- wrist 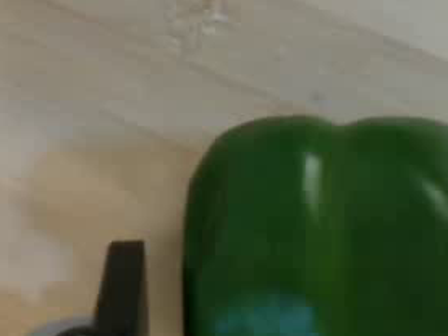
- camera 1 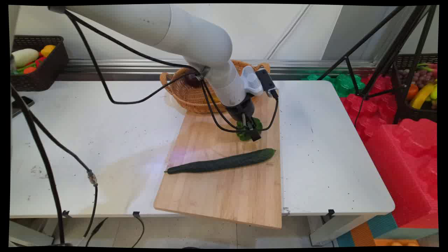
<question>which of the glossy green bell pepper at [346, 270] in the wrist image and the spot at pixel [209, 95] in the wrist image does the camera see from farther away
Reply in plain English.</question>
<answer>The spot at pixel [209, 95] in the wrist image, by depth.</answer>
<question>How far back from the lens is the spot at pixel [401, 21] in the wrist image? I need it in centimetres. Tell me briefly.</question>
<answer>Roughly 24.1 cm.</answer>
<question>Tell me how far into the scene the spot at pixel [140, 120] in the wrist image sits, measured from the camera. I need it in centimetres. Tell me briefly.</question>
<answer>Maybe 24.5 cm.</answer>
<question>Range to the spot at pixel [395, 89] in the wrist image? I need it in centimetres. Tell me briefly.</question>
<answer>Close to 24.0 cm.</answer>
